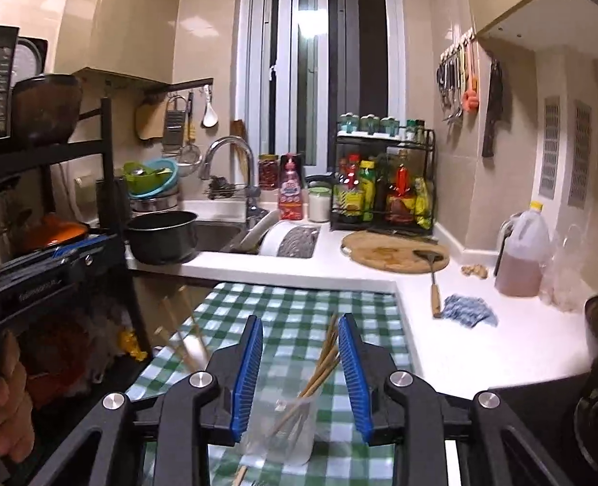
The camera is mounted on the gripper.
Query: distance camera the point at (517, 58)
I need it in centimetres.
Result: 56.3
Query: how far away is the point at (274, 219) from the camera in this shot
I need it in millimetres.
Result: 1044
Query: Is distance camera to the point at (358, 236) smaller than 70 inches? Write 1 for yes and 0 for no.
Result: 1
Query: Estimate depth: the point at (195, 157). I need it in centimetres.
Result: 129.5
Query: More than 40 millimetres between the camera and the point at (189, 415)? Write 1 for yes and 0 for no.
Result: 1
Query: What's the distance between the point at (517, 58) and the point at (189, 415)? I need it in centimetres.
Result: 102.0
